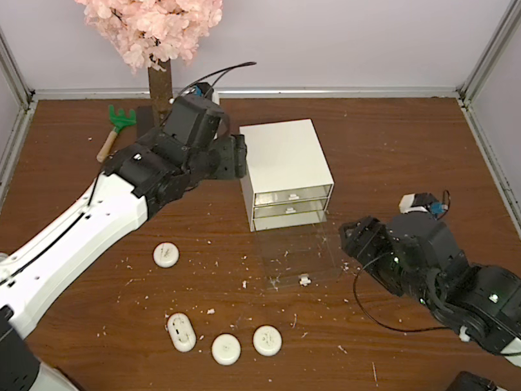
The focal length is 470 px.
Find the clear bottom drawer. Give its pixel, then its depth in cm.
(289, 259), 93.9 cm
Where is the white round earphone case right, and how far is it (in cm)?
(267, 337), 82.0 cm
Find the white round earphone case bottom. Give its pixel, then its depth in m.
(226, 348), 0.812 m
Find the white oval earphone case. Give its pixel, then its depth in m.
(182, 331), 0.830 m
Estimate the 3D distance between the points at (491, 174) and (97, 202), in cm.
96.7
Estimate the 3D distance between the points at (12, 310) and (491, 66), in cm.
117.3
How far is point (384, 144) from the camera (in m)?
1.125
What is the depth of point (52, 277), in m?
0.453
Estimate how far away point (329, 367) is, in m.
0.809
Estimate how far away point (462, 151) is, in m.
1.115
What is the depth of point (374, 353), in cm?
82.8
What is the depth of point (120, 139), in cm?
114.9
